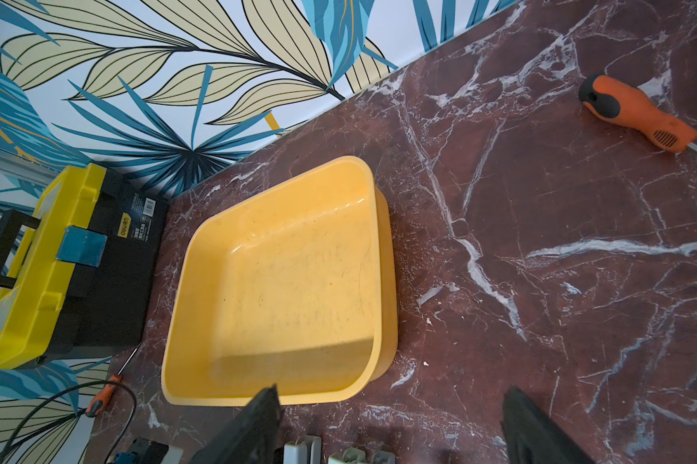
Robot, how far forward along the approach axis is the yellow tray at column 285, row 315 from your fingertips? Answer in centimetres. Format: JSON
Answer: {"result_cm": 24.9}
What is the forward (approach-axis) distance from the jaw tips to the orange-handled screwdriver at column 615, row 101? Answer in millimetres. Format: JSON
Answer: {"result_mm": 219}
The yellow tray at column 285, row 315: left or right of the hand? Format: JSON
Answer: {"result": "left"}
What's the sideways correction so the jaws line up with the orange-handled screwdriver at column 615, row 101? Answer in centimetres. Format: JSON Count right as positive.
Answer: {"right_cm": 20.5}
